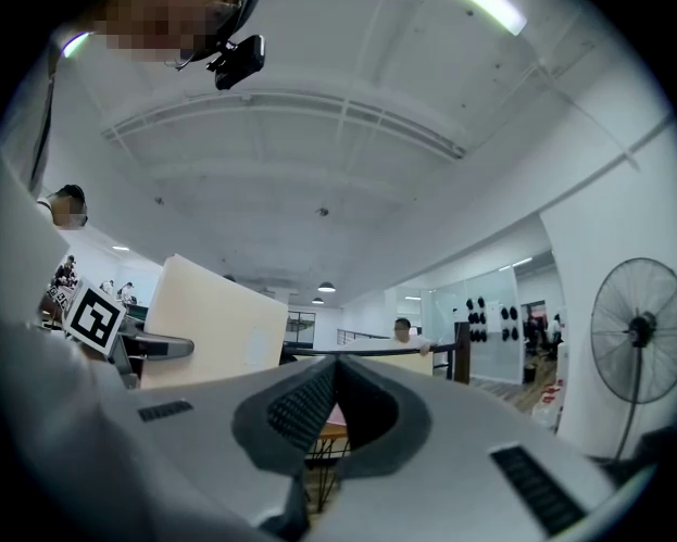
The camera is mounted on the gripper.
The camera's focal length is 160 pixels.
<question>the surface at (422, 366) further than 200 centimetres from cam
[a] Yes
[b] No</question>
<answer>[b] No</answer>
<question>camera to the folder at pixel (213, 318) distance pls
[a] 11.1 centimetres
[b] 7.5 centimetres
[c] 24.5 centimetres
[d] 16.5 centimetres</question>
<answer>[c] 24.5 centimetres</answer>
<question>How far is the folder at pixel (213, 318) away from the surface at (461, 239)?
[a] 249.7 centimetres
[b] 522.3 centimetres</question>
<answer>[a] 249.7 centimetres</answer>
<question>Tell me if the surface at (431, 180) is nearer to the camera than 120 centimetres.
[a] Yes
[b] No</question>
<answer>[b] No</answer>
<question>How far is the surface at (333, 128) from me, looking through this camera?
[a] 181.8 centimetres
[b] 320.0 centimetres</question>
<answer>[a] 181.8 centimetres</answer>
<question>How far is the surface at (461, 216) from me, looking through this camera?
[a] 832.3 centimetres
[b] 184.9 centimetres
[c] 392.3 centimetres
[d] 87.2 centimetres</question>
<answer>[b] 184.9 centimetres</answer>
